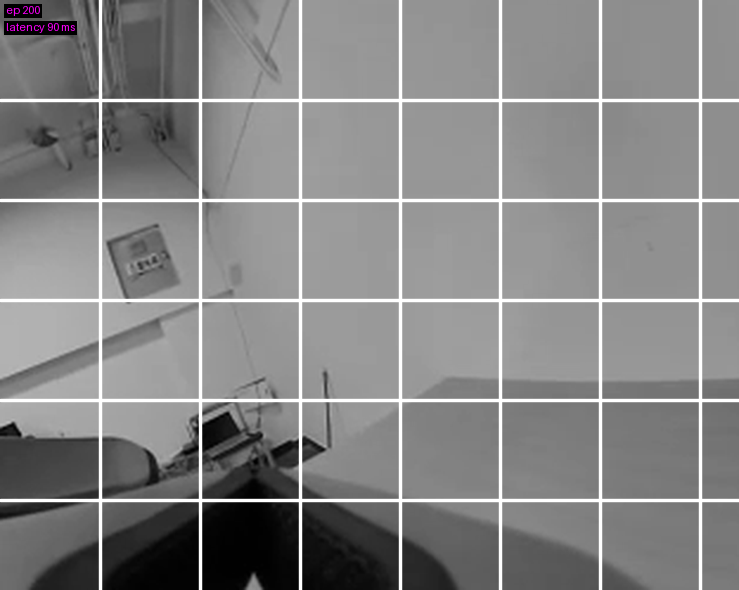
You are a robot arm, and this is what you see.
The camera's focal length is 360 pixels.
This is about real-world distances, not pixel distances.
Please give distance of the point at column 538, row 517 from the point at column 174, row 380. 2.64 meters
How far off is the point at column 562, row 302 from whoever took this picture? 0.78 meters
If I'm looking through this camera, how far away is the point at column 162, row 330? 2.42 meters
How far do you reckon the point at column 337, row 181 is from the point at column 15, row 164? 2.68 meters
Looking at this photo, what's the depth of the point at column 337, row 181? 1.25 meters
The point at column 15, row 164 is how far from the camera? 1.79 meters
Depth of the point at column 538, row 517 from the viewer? 0.46 meters
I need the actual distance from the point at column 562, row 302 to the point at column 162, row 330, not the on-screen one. 2.59 meters
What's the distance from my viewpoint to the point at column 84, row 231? 2.15 meters
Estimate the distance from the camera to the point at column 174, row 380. 2.43 meters
